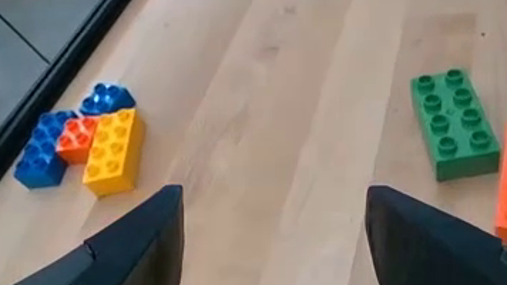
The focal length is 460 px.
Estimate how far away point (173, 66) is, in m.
0.406
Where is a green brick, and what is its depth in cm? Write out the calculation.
Location: (456, 123)
Edge pixels: (424, 133), (485, 115)
Size in pixels = √((485 − 424)² + (133 − 115)²) = 64 px
True size ≈ 3.2 cm
Distance from the camera = focal length × true size ÷ size in pixels = 460 × 3.2 ÷ 64 = 23.0 cm
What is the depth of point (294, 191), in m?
0.281
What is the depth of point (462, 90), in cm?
26.0
